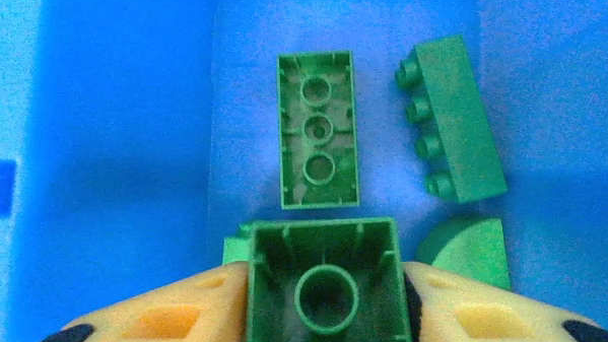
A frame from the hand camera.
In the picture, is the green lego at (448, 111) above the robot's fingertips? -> Yes
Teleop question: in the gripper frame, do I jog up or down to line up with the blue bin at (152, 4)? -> Up
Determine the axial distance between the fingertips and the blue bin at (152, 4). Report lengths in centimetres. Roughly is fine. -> About 6 centimetres
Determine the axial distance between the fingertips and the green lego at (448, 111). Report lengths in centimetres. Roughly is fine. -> About 7 centimetres
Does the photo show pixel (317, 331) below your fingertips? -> Yes
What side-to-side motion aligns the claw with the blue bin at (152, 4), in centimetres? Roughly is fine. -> Left: 6 centimetres
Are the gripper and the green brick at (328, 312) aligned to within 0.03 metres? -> Yes
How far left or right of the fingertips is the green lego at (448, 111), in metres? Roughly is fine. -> Right: 0.05 metres
